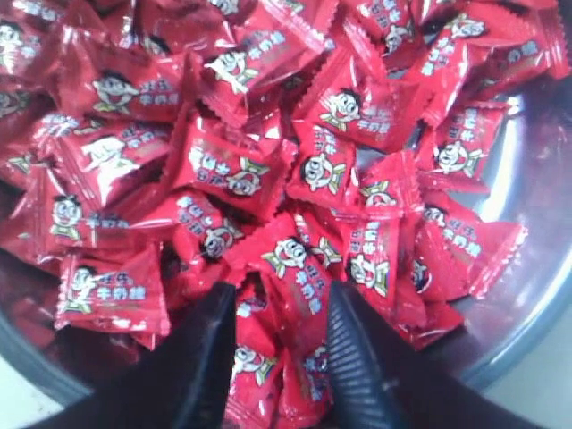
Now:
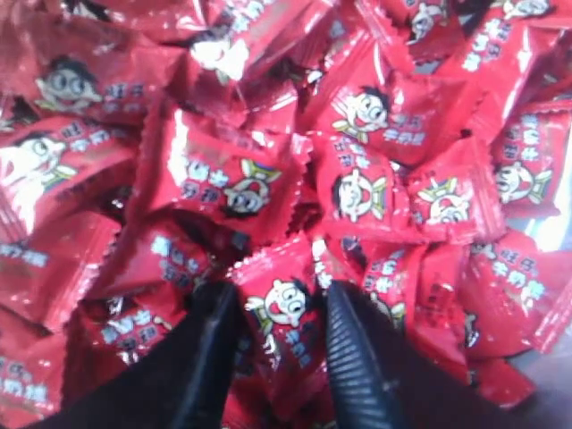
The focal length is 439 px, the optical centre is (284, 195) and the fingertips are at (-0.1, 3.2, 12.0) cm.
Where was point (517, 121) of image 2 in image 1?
[461, 110]
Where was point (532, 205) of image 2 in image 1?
[465, 177]
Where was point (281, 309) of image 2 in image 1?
[288, 256]
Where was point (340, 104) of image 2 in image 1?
[325, 101]
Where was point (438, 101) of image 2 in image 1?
[398, 99]
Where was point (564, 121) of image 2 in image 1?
[496, 116]
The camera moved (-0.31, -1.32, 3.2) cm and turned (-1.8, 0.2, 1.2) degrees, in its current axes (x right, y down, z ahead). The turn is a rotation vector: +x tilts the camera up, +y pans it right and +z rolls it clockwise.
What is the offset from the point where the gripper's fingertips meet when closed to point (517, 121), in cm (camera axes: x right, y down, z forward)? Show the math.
Same point in image 1: (461, 110)
Lens distortion: small
Corrected for the turn = (461, 110) rotated by (1.8, -0.2, -1.2) degrees = (458, 92)
Parallax in x = 458 - 517 = -59 px
Pixels from centre = 458 - 284 = 174 px
Depth = (focal length × move right - pixels from centre × move ahead) / parallax = (439 × (-0.31) - 174 × 3.2) / (-59) = (-136.09 - 556.8) / (-59) = -692.89 / (-59) = 11.7 cm
Right of the camera = (x - centre x) × depth / focal length = (517 - 284) × 11.7 / 439 = 6.2 cm
Down from the camera = (y - centre y) × depth / focal length = (121 - 195) × 11.7 / 439 = -2.0 cm
Offset = (right, down, depth) - fingertips = (6.2, -2.0, 11.7) - (-0.1, 3.2, 12.0) = (6.3, -5.2, -0.3) cm
Between the fingers? no
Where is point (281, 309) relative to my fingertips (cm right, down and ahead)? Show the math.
Same point in image 1: (288, 256)
Lens distortion: small
Corrected for the turn = (288, 256) rotated by (1.8, -0.2, -1.2) degrees = (288, 242)
Parallax in y = 242 - 309 = -67 px
Pixels from centre = 242 - 195 = 47 px
Depth = (focal length × move down - pixels from centre × move ahead) / parallax = (439 × (-1.32) - 47 × 3.2) / (-67) = (-579.48 - 150.4) / (-67) = -729.88 / (-67) = 10.9 cm
Right of the camera = (x - centre x) × depth / focal length = (281 - 284) × 10.9 / 439 = -0.1 cm
Down from the camera = (y - centre y) × depth / focal length = (309 - 195) × 10.9 / 439 = 2.8 cm
Offset = (right, down, depth) - fingertips = (-0.1, 2.8, 10.9) - (-0.1, 3.2, 12.0) = (0.0, -0.4, -1.1) cm
Between the fingers? yes
